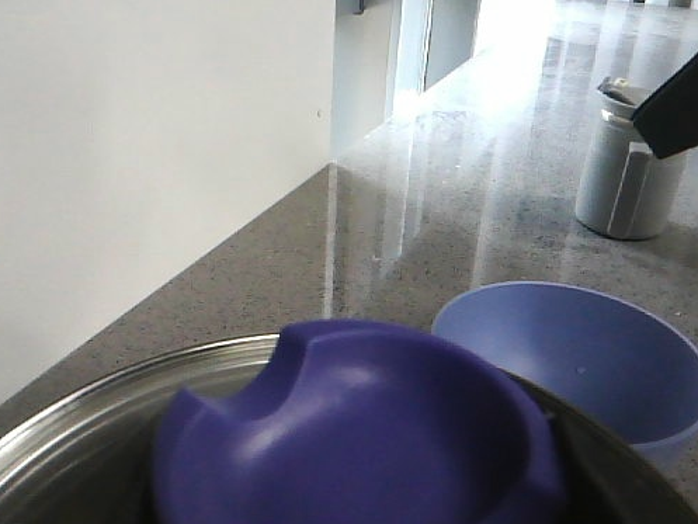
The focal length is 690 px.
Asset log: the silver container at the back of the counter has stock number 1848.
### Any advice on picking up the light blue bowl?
Grip it gently by the rim

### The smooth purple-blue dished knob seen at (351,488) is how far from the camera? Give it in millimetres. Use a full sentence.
Looking through the camera, the smooth purple-blue dished knob seen at (351,488) is about 102 mm away.

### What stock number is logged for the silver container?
1848

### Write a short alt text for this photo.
A purple knob in close-up on a speckled counter, with a blue bowl and a silver container behind it.

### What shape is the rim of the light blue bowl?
Round

